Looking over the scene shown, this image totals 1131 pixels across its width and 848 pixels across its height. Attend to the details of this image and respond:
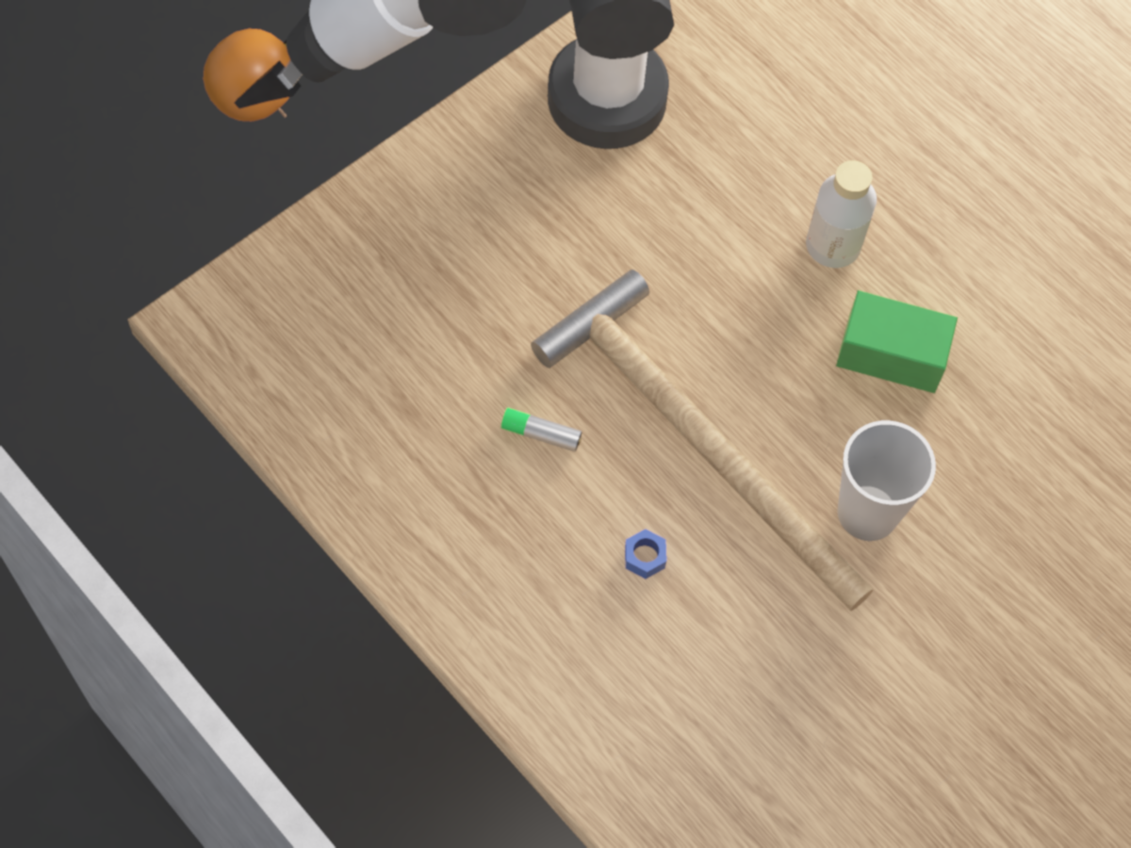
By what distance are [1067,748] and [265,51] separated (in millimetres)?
860

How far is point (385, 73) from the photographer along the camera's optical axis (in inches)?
104.90

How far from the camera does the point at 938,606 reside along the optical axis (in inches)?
62.70

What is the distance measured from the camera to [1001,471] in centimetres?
164.6

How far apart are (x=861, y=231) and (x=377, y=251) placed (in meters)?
0.414

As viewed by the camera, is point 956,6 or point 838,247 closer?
point 838,247

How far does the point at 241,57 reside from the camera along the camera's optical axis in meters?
1.655

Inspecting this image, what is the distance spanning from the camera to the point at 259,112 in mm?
1678

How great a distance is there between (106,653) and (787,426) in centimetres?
58.1

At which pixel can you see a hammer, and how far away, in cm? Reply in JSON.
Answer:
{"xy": [696, 427], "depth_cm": 162.7}

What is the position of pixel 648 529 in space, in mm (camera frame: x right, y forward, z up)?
(68, 1614, -85)

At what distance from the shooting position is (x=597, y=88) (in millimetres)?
1726

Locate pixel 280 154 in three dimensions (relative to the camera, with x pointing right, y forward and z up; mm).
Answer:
(-373, 2603, 352)

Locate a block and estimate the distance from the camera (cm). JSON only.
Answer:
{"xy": [896, 341], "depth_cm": 164.2}

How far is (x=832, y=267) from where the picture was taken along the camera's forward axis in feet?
5.658

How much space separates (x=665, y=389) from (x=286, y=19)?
126.5cm

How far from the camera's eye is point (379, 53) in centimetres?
158.8

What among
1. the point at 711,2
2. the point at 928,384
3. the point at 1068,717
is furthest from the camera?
the point at 711,2

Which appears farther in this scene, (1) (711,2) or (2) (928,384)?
(1) (711,2)
